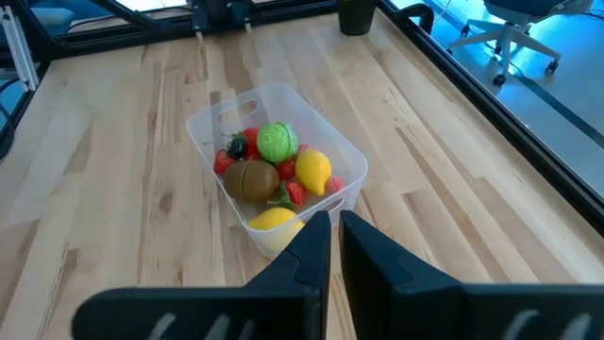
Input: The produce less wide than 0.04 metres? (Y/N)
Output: N
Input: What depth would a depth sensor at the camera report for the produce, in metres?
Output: 0.359
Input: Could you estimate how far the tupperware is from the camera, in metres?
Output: 0.386
